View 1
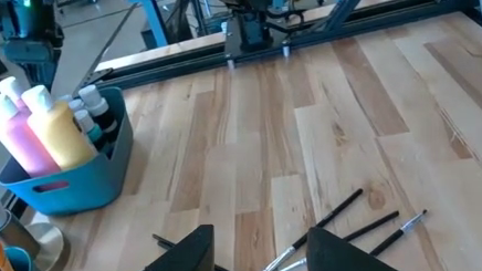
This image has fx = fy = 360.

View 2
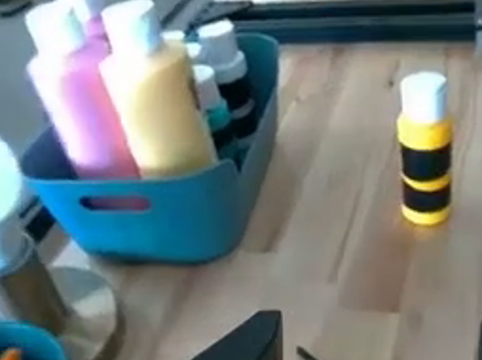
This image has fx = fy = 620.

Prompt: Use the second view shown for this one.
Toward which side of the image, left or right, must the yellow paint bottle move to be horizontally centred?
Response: left

